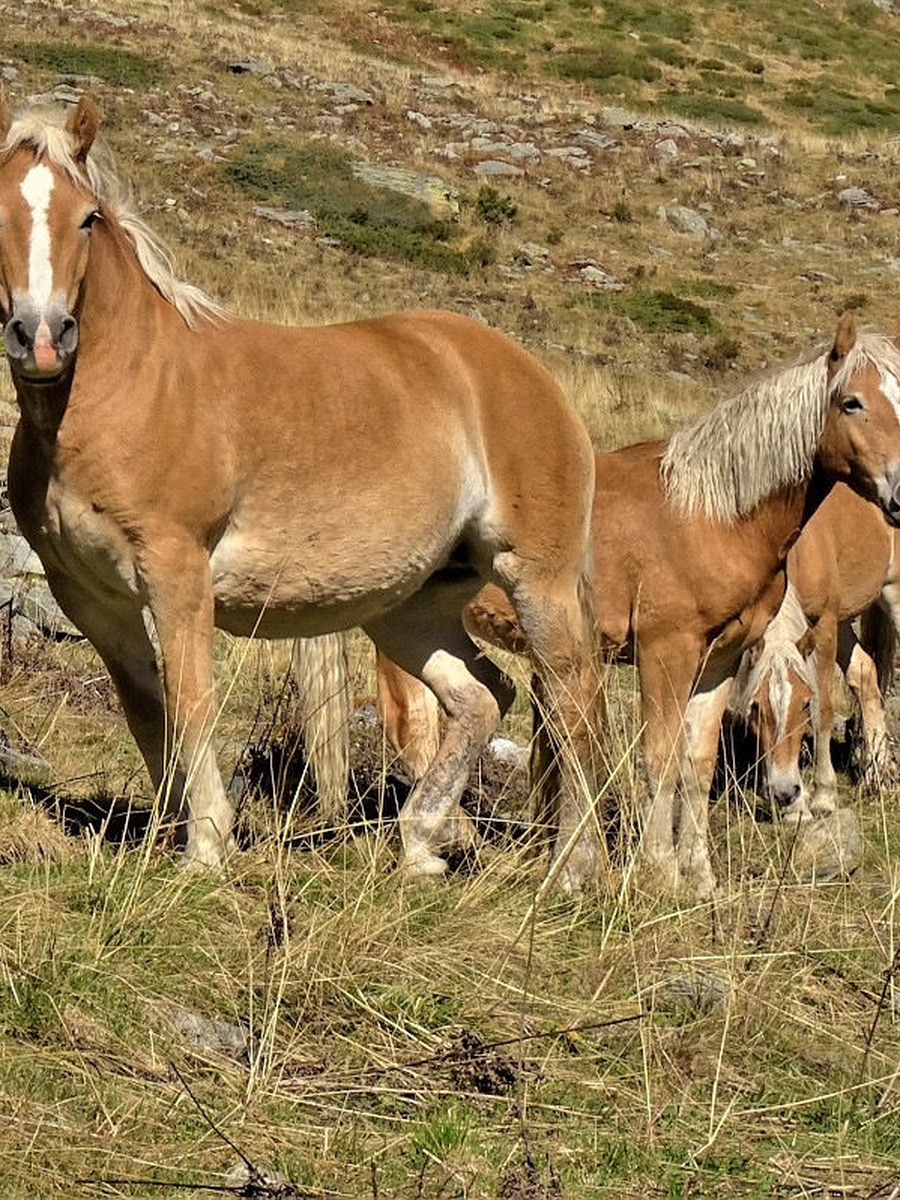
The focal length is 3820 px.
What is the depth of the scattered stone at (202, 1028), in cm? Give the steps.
Opposite edges: (154, 1011), (251, 1040)
Physical size ~ 25.9 cm
Size in pixels = sqrt((251 - 154)**2 + (1040 - 1011)**2) = 101 px
Distance = focal length * physical size / size in pixels = 3820 * 25.9 / 101 = 979.6 cm
